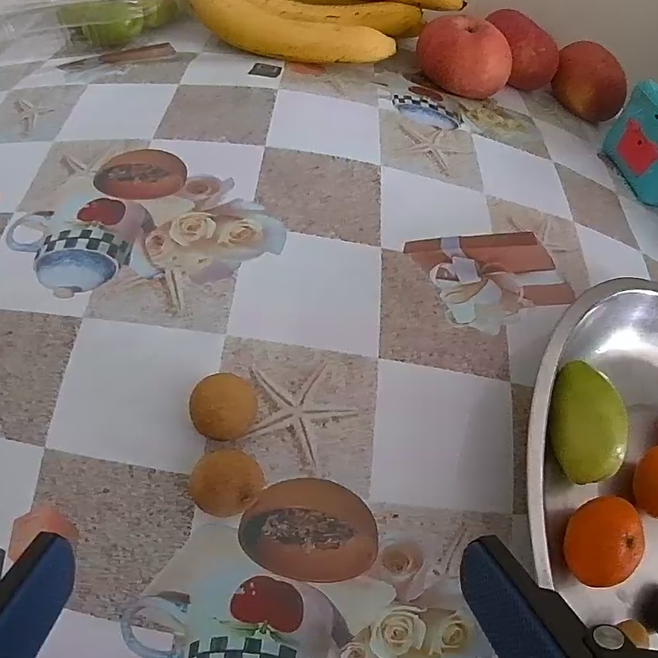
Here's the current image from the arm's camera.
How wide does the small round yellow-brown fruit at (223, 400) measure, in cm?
It's about 2.4 cm across.
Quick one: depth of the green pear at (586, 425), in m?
Depth: 0.158 m.
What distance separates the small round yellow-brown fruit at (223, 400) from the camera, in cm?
The small round yellow-brown fruit at (223, 400) sits about 16.5 cm away.
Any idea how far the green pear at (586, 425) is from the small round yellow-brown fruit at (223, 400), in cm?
Around 14.7 cm, point to point.
